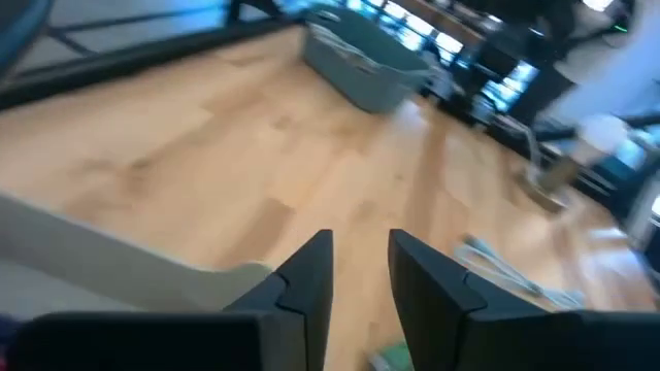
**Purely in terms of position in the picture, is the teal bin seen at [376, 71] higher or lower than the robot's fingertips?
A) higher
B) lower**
A

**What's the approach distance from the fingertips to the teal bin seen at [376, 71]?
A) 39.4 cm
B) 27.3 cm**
A

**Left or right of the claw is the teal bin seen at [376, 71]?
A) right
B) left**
A

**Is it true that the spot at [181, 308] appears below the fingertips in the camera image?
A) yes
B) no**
A

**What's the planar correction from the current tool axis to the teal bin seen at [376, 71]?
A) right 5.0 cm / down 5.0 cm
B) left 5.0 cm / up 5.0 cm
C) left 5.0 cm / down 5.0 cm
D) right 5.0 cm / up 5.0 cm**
D

